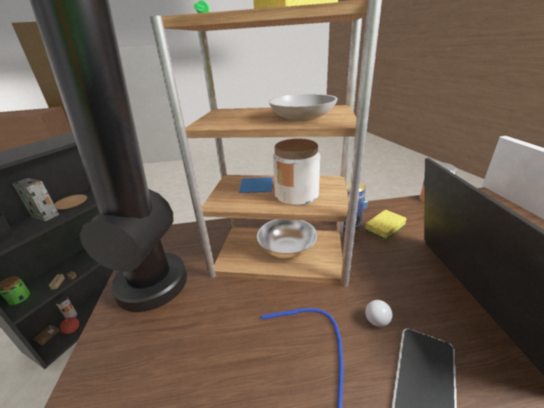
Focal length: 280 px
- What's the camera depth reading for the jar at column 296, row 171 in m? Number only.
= 0.485
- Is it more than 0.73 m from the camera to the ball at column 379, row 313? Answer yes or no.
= No.
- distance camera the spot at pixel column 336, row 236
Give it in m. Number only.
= 0.687
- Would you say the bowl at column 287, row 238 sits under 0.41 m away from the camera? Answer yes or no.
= No.
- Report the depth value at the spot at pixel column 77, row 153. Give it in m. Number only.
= 1.456
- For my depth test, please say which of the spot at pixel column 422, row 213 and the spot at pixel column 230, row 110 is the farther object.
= spot at pixel column 422, row 213
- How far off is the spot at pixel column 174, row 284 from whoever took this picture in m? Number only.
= 0.551
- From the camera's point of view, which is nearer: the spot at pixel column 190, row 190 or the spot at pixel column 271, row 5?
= spot at pixel column 271, row 5
